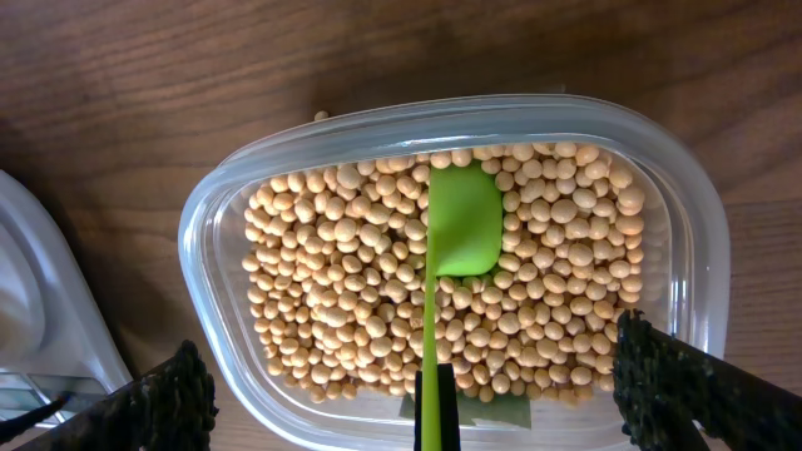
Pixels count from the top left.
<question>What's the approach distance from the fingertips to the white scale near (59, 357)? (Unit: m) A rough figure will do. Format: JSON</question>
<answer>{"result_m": 0.13}</answer>
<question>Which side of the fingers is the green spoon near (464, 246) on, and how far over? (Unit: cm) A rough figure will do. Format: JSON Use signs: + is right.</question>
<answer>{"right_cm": 2}</answer>
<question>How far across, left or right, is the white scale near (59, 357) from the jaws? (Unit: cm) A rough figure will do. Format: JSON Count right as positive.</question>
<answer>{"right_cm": -22}</answer>
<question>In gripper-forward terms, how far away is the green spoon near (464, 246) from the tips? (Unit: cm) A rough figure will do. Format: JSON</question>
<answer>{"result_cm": 5}</answer>
